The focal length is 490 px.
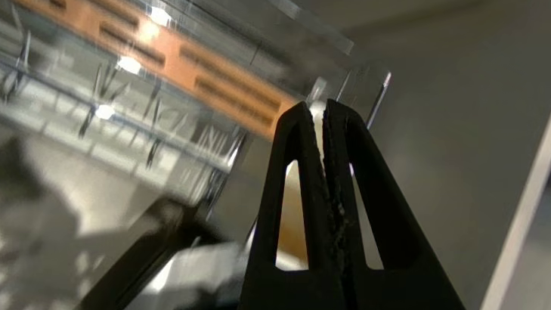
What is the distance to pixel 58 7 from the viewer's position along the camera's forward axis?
0.43m

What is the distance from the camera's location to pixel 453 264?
14.74 inches

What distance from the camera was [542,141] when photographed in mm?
353

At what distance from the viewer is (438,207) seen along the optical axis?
1.373ft

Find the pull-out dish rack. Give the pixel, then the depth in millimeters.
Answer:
[134,44], 451 millimeters

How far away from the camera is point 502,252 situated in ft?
1.12

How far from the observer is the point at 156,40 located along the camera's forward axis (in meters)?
0.46

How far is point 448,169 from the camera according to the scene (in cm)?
43.1

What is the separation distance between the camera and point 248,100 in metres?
0.48
